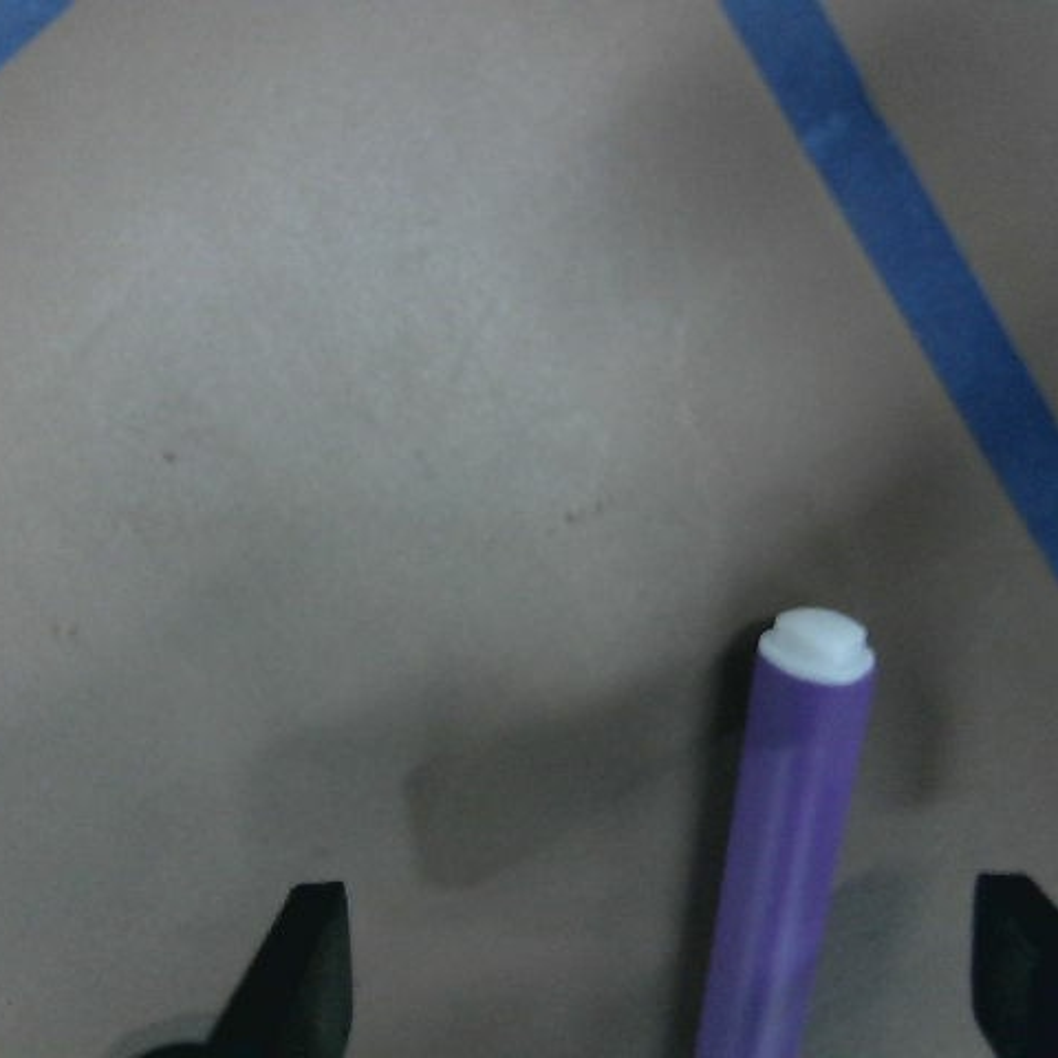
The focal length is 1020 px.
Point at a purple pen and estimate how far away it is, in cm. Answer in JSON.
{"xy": [812, 695], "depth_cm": 13.9}
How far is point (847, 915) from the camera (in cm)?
15.9
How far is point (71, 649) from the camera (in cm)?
15.6
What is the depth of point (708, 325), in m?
0.137
